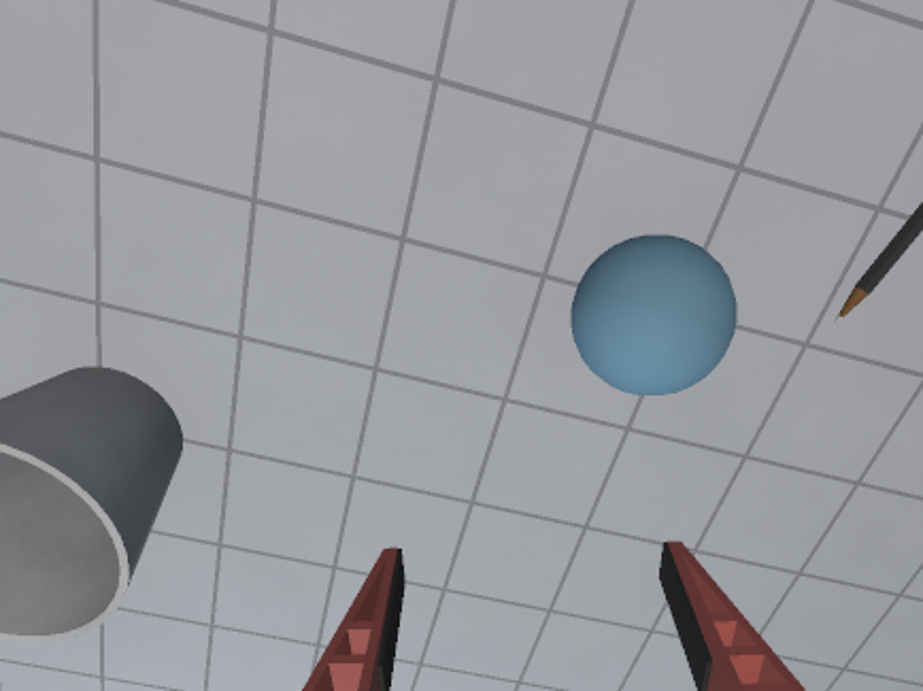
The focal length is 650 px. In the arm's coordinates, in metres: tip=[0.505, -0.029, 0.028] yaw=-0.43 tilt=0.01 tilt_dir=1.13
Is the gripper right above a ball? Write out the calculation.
Ball: at (653, 315)
Going straight down, the gripper lands at: (513, 383)
Gap right in the image ≈ 0.042 m
Gap up in the image ≈ 0.049 m
Image right, in the arm's axes = (cos(yaw), sin(yaw)) = (cos(-0.43), sin(-0.43)) = (0.909, -0.417)
Image up, in the arm's axes = (-sin(yaw), cos(yaw)) = (0.417, 0.909)
Move = gap right × image right + gap up × image up = 0.042 × (0.909, -0.417) + 0.049 × (0.417, 0.909) = (0.059, 0.027) m
Goal = tip + move = (0.505, -0.029) + (0.059, 0.027) = (0.564, -0.002) m
Distance to move = √(0.059² + 0.027²) = 0.065 m
Lined up (within 0.02 m)? 0.065 ≥ 0.02, so no
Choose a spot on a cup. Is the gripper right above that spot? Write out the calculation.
Cup: at (13, 515)
Going straight down, the gripper lands at: (513, 383)
Gap right in the image ≈ -0.204 m
Gap up in the image ≈ -0.037 m
Image right, in the arm's axes = (cos(yaw), sin(yaw)) = (cos(-0.43), sin(-0.43)) = (0.909, -0.417)
Image up, in the arm's axes = (-sin(yaw), cos(yaw)) = (0.417, 0.909)
Move = gap right × image right + gap up × image up = -0.204 × (0.909, -0.417) + (-0.037) × (0.417, 0.909) = (-0.201, 0.051) m
Goal = tip + move = (0.505, -0.029) + (-0.201, 0.051) = (0.304, 0.022) m
Distance to move = √((-0.201)² + 0.051²) = 0.207 m
Lined up (within 0.02 m)? 0.207 ≥ 0.02, so no
